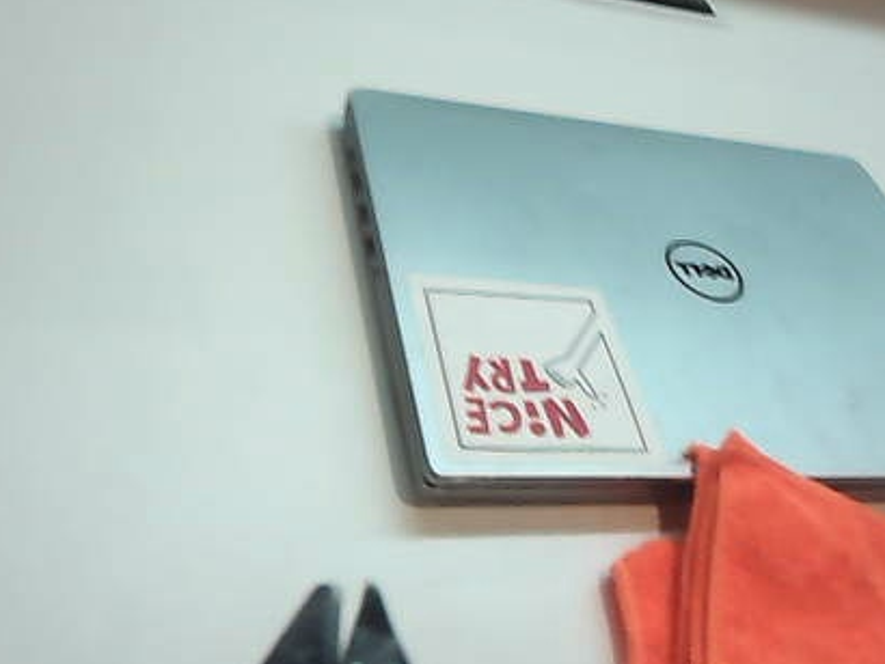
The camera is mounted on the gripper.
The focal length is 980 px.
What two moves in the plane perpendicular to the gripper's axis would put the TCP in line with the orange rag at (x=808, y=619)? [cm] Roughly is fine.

right 14 centimetres, down 21 centimetres

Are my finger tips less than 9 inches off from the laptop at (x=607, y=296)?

no

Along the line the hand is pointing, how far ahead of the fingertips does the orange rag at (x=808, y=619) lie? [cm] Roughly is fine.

17 centimetres

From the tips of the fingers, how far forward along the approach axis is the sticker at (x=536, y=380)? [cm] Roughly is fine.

24 centimetres

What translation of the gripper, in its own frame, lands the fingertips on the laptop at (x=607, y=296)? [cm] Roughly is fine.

right 8 centimetres, down 16 centimetres, forward 30 centimetres

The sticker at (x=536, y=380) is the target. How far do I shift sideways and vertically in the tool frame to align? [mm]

right 44 millimetres, down 157 millimetres

